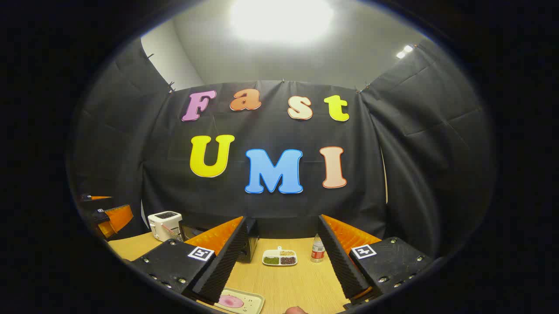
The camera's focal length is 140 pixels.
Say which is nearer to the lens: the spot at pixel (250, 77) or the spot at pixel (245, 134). spot at pixel (245, 134)
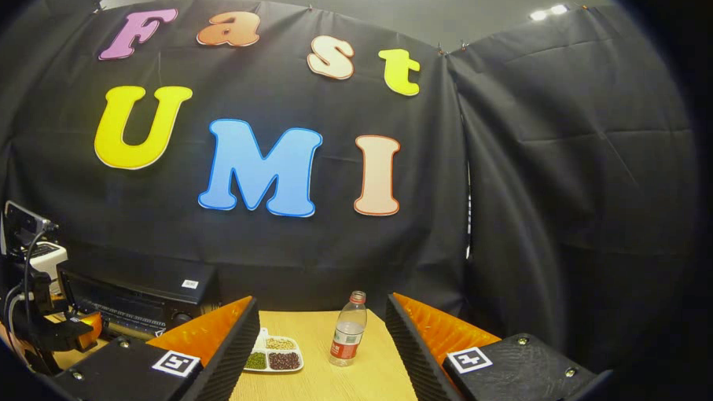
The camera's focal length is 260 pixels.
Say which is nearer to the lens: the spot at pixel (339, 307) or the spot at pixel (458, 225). spot at pixel (339, 307)
